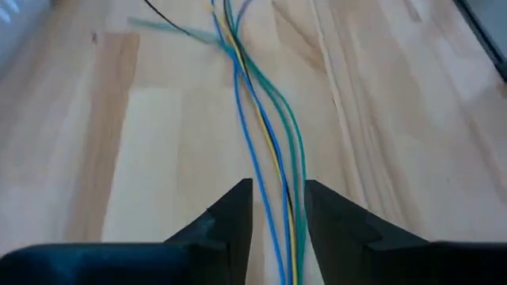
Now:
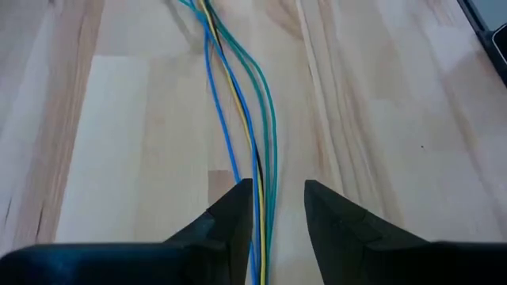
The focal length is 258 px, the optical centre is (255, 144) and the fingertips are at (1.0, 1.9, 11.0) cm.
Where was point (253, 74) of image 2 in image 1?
[281, 108]
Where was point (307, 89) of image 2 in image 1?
[332, 122]
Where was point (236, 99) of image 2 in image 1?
[265, 130]
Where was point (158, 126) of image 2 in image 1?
[191, 150]
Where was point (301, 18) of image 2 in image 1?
[324, 51]
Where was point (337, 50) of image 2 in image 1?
[360, 80]
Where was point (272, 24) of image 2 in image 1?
[297, 58]
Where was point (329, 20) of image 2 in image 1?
[350, 52]
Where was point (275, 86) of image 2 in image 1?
[302, 121]
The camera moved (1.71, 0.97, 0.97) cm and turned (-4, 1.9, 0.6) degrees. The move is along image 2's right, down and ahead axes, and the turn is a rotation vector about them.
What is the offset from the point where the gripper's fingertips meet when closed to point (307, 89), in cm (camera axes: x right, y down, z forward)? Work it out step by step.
Match in image 1: (332, 122)
Lens distortion: small
With the camera's turn undone = (332, 122) rotated by (4, -1.9, -0.6) degrees = (323, 103)
Shift in x = 323 − 307 = 16 px
Pixels from centre = 323 − 255 = 68 px
Depth = (focal length × move right − pixels from centre × move ahead) / shift = (258 × 1.71 − 68 × 0.97) / 16 = (441.18 − 65.96) / 16 = 375.22 / 16 = 23.5 cm
Right of the camera = (x − centre x) × depth / focal length = (307 − 255) × 23.5 / 258 = 4.7 cm
Down from the camera = (y − centre y) × depth / focal length = (89 − 144) × 23.5 / 258 = -5.0 cm
Offset = (right, down, depth) − fingertips = (4.7, -5.0, 23.5) − (1.0, 1.9, 11.0) = (3.7, -6.9, 12.5) cm
If I closed now, would that point be between the fingertips? no
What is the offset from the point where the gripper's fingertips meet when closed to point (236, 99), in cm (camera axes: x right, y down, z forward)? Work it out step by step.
Match in image 1: (265, 130)
Lens distortion: small
With the camera's turn undone = (265, 130) rotated by (4, -1.9, -0.6) degrees = (256, 112)
Shift in x = 256 − 236 = 20 px
Pixels from centre = 256 − 255 = 1 px
Depth = (focal length × move right − pixels from centre × move ahead) / shift = (258 × 1.71 − 1 × 0.97) / 20 = (441.18 − 0.97) / 20 = 440.21 / 20 = 22.0 cm
Right of the camera = (x − centre x) × depth / focal length = (236 − 255) × 22.0 / 258 = -1.6 cm
Down from the camera = (y − centre y) × depth / focal length = (99 − 144) × 22.0 / 258 = -3.8 cm
Offset = (right, down, depth) − fingertips = (-1.6, -3.8, 22.0) − (1.0, 1.9, 11.0) = (-2.6, -5.7, 11.0) cm
If I closed now, would that point be between the fingertips? no
